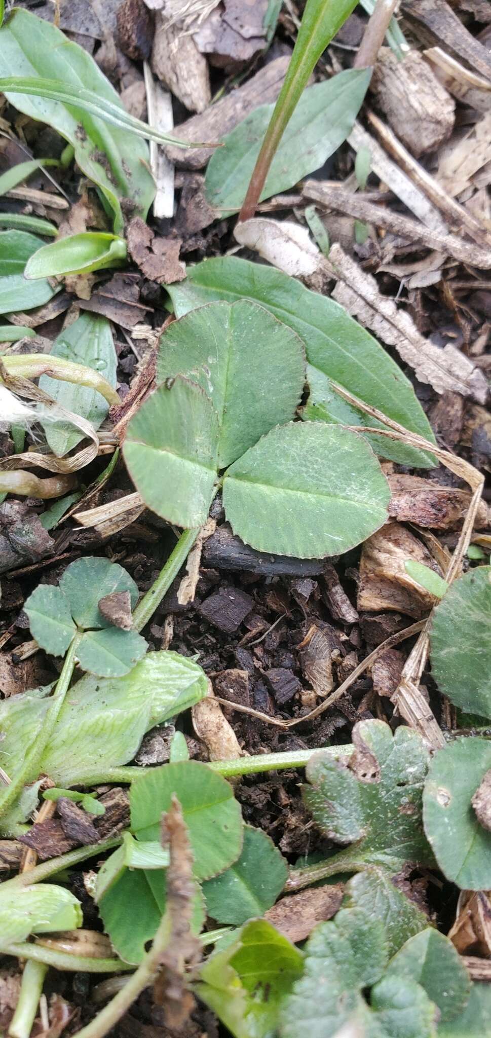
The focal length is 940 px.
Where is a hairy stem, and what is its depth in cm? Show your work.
Pixel: (164, 578)
Opposite edges: (135, 629), (196, 527)
Apparent span = √((196 - 135)² + (629 - 527)²) = 119 px
Actual span ≈ 1.6 cm
Depth = focal length · actual span / apparent span = 940 · 1.6 / 119 = 12.6 cm
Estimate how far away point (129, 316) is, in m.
0.146
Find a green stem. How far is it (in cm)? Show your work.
Pixel: (221, 766)
Opposite edges: (72, 783), (352, 751)
Apparent span = √((352 - 72)² + (783 - 751)²) = 282 px
Actual span ≈ 3.6 cm
Depth = focal length · actual span / apparent span = 940 · 3.6 / 282 = 12.0 cm
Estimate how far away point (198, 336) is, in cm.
13.1
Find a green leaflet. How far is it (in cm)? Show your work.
Pixel: (318, 339)
Opposite edges: (204, 261), (433, 437)
Apparent span = √((433 - 204)² + (437 - 261)²) = 289 px
Actual span ≈ 4.4 cm
Depth = focal length · actual span / apparent span = 940 · 4.4 / 289 = 14.3 cm
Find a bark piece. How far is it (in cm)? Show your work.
Pixel: (253, 559)
Opposite edges: (203, 546), (323, 572)
Apparent span = √((323 - 203)² + (572 - 546)²) = 123 px
Actual span ≈ 1.7 cm
Depth = focal length · actual span / apparent span = 940 · 1.7 / 123 = 13.0 cm
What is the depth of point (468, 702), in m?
0.129
